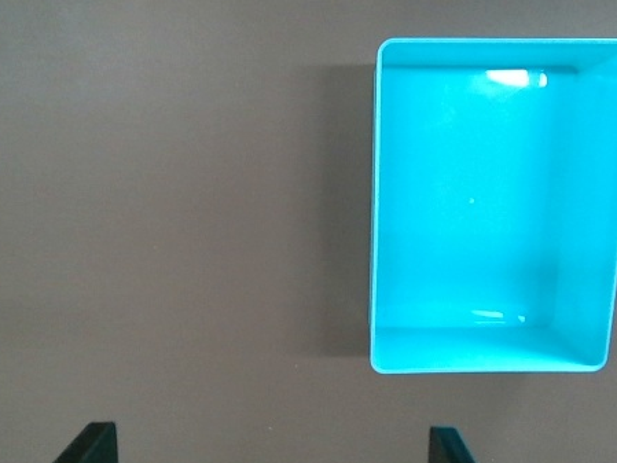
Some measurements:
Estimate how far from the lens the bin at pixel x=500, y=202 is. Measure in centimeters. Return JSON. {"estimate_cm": 60.2}
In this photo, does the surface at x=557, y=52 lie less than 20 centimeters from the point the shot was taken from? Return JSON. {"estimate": false}
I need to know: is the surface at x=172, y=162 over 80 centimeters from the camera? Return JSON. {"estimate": false}
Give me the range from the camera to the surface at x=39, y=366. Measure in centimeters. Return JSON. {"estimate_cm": 64.4}
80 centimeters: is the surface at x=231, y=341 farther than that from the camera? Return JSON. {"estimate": false}
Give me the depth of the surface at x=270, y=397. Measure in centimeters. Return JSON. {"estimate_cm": 65.0}
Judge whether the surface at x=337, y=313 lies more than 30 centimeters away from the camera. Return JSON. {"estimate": true}
